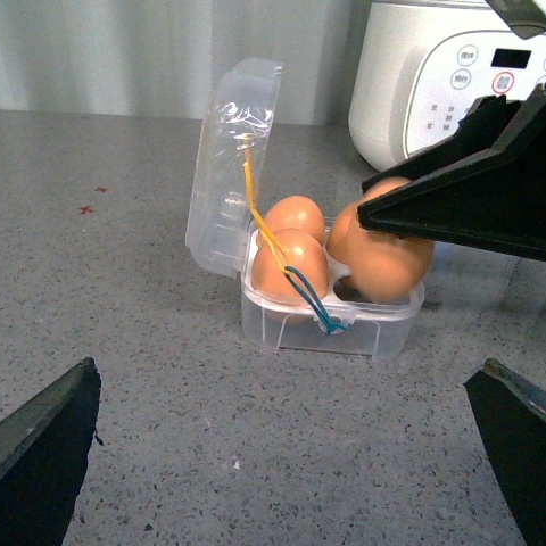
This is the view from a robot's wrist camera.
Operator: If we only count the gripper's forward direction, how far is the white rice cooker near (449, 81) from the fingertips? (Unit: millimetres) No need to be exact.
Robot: 350 mm or so.
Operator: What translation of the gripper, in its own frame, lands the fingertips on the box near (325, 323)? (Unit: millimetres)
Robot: The gripper should go 32 mm right, 62 mm down and 106 mm forward.
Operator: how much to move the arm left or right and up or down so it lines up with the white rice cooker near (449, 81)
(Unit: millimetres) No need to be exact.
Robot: Approximately 172 mm right and 23 mm up.
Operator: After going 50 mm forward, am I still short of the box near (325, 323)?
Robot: Yes
